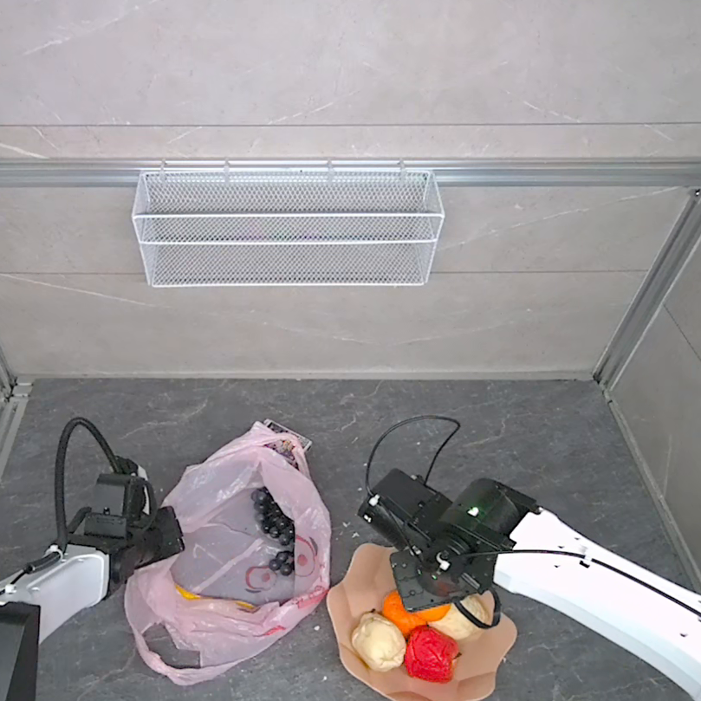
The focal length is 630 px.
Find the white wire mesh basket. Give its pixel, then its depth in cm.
(183, 241), 95.5 cm
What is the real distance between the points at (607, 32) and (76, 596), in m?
0.941
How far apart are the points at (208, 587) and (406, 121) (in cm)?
73.5
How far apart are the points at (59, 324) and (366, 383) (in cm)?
59.1
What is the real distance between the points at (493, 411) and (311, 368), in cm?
35.8
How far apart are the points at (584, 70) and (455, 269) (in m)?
0.331
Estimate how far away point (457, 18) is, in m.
0.795
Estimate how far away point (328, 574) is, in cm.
89.4
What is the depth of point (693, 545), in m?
1.040
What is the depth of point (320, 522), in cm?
90.5
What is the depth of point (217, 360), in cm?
123.8
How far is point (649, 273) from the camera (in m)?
1.086
